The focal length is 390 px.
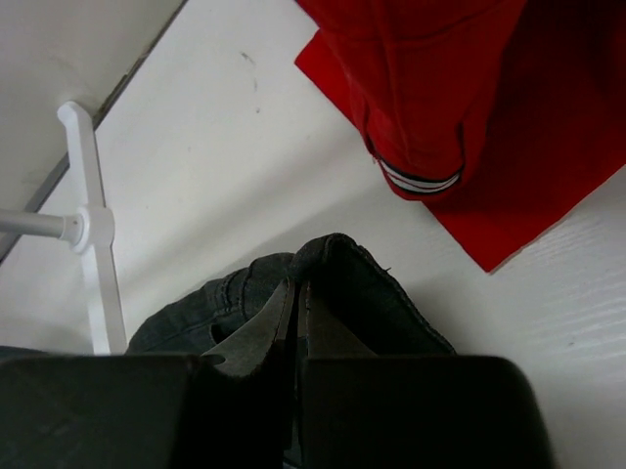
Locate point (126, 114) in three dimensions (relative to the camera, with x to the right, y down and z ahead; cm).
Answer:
(-21.7, -14.2, 44.3)

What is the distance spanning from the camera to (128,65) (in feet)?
1.561

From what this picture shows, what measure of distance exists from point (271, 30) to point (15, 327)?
0.680 meters

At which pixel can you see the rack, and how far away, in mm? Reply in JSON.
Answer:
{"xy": [93, 235], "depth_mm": 421}

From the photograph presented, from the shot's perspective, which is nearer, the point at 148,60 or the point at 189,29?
the point at 189,29

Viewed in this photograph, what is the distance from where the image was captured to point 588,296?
0.508ft

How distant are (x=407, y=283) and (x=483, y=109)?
11.0 centimetres

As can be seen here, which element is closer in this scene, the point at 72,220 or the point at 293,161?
the point at 293,161

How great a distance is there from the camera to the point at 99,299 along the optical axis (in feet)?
1.321

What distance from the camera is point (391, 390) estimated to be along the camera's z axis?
3.2cm

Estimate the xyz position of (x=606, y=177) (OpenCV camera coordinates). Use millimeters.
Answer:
(116, -24, 151)

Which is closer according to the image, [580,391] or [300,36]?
[580,391]

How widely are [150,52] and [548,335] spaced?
487 millimetres

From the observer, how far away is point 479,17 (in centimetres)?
7.5

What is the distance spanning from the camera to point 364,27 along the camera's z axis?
0.075 metres

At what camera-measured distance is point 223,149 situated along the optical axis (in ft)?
1.043

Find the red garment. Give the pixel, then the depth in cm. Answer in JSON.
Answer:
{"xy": [440, 79], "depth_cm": 8.7}

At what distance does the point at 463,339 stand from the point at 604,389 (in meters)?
0.056

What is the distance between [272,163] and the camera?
0.916 feet
